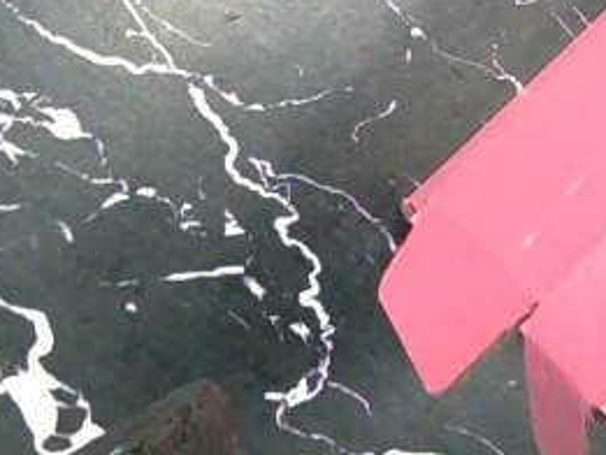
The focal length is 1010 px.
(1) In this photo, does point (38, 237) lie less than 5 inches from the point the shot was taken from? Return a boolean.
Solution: false
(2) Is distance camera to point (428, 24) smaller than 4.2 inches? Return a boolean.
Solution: false
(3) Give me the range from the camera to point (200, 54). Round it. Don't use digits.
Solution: nine inches
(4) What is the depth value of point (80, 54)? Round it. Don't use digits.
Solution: nine inches
